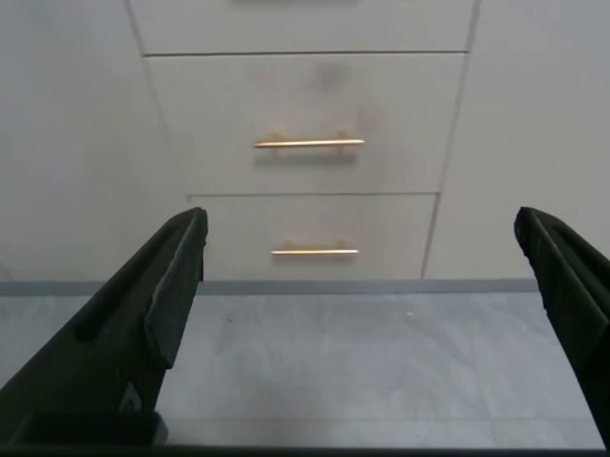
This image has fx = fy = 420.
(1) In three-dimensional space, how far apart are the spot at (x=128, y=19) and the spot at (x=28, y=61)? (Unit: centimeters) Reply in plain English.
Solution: distance from the spot at (x=128, y=19) to the spot at (x=28, y=61) is roughly 14.9 centimeters
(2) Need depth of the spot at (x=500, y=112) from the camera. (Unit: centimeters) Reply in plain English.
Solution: The camera sees the spot at (x=500, y=112) at a depth of 55.6 centimeters.
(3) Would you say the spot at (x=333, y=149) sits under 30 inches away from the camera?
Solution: yes
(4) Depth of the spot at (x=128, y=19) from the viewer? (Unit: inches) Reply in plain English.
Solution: The spot at (x=128, y=19) lies at roughly 19.5 inches from the camera.
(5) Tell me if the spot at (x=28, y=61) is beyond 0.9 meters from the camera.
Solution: no
